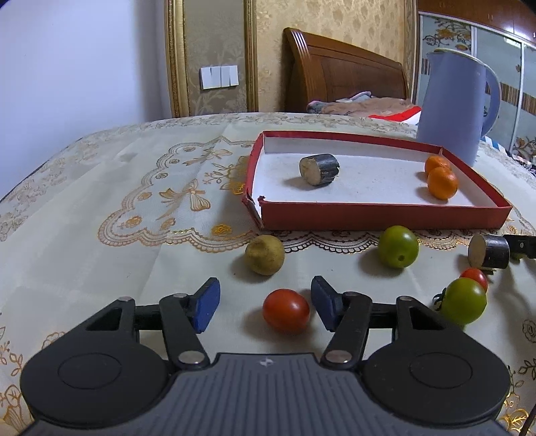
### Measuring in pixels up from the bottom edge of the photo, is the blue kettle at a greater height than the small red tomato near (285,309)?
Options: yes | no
yes

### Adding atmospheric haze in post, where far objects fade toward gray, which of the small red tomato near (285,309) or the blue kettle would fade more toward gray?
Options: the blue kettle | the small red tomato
the blue kettle

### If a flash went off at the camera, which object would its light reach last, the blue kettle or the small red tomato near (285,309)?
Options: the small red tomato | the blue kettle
the blue kettle

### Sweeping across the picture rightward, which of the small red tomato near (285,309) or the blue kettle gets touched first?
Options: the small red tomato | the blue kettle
the small red tomato

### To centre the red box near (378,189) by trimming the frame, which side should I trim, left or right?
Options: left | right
left

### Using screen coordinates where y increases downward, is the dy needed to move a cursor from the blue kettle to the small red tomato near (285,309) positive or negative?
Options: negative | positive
positive

